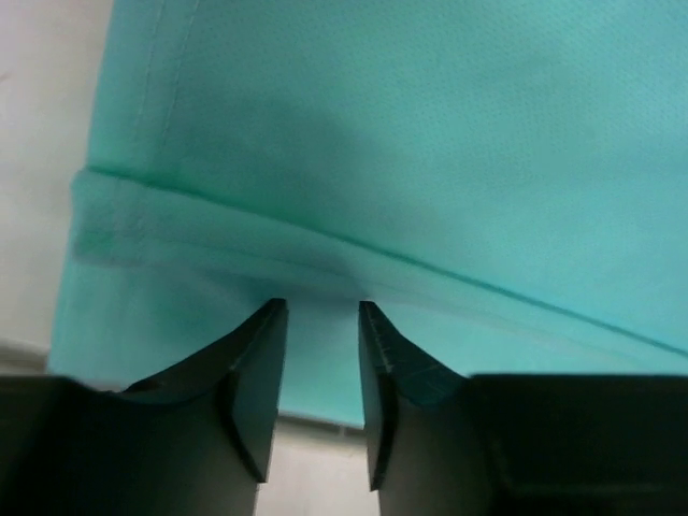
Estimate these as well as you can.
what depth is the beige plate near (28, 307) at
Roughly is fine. I'd need a view that shows the beige plate, and this one doesn't.
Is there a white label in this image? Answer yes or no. No
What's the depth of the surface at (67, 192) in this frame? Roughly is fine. 12 centimetres
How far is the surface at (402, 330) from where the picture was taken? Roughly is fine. 17 centimetres
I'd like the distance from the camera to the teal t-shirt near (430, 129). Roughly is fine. 12 centimetres
